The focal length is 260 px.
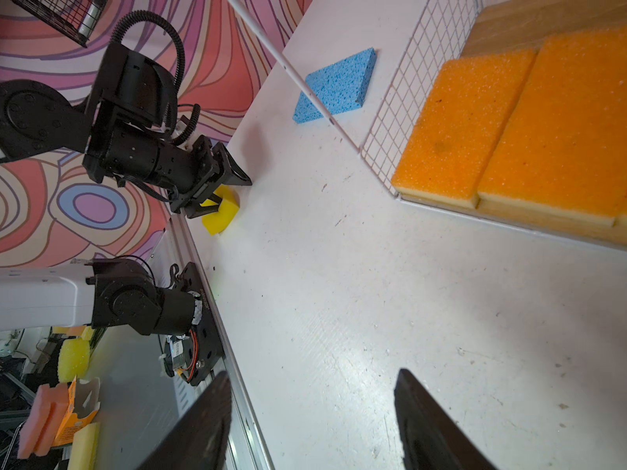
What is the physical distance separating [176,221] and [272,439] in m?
0.494

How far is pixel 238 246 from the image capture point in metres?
0.419

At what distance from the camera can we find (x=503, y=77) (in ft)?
0.660

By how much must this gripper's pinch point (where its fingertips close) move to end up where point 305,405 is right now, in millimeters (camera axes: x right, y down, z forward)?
(-5, 106, 163)

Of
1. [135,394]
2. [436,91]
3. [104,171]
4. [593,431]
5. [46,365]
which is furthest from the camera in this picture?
[46,365]

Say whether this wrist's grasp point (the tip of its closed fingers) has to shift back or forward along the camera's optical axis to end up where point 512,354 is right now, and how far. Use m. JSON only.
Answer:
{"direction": "forward", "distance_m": 0.081}

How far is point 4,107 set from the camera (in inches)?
8.58

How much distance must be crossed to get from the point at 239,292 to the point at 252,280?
29mm

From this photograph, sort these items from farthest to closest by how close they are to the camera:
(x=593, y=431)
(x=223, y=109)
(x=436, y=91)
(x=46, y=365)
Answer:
1. (x=46, y=365)
2. (x=223, y=109)
3. (x=436, y=91)
4. (x=593, y=431)

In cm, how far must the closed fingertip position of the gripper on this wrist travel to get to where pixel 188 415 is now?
3.9

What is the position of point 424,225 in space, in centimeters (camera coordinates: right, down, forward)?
(9.9, -0.8, 24.0)

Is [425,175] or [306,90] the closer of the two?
[306,90]

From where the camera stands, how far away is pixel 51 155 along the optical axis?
0.474 meters

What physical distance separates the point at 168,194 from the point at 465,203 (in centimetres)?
38.1

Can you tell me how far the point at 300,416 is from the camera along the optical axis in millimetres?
258

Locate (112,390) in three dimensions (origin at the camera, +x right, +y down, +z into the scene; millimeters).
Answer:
(-416, 302, 538)

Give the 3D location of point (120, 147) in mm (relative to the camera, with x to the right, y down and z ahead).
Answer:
(-214, -91, 287)

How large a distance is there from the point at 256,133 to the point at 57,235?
0.464m

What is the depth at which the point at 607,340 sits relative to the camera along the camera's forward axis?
15.3cm

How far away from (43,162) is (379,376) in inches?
25.54

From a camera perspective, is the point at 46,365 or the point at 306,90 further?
the point at 46,365

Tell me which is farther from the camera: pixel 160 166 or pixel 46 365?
pixel 46 365

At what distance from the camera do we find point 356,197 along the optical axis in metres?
0.299

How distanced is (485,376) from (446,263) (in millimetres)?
78

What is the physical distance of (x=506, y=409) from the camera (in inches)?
6.68

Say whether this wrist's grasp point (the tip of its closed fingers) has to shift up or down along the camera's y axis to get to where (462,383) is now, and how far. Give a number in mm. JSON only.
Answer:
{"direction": "down", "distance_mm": 48}

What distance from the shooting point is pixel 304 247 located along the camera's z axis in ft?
1.068
